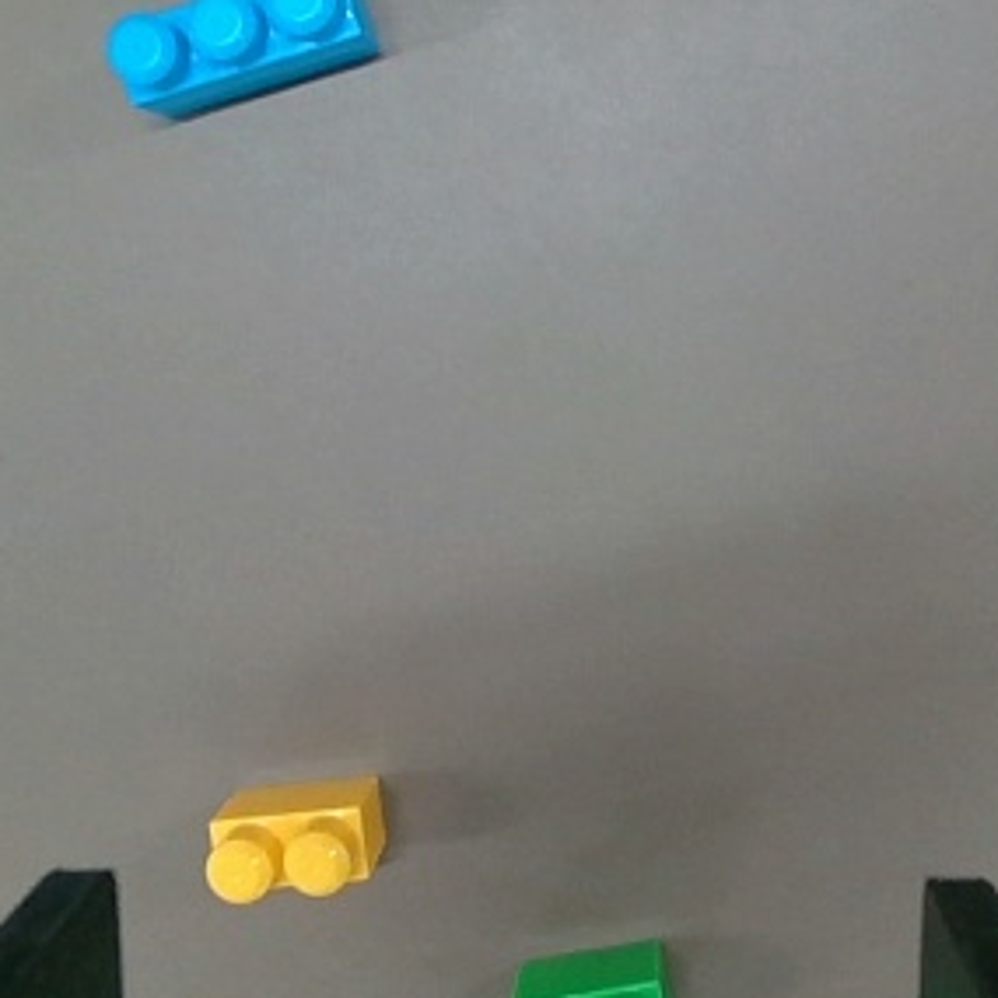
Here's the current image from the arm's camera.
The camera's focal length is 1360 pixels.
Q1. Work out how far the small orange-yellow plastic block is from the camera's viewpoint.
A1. The small orange-yellow plastic block is at a depth of 53.1 centimeters.

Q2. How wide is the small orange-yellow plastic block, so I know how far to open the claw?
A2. To fit around the small orange-yellow plastic block, the fingers should spread 6.7 centimeters.

